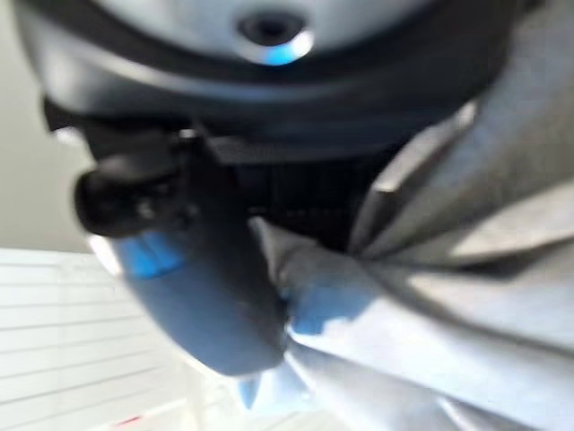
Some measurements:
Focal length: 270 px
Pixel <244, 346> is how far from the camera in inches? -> 3.2 inches
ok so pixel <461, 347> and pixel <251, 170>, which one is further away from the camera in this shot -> pixel <251, 170>
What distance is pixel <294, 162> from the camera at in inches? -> 3.4 inches
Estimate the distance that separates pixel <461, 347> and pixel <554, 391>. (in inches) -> 0.8 inches
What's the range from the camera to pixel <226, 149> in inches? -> 2.7 inches
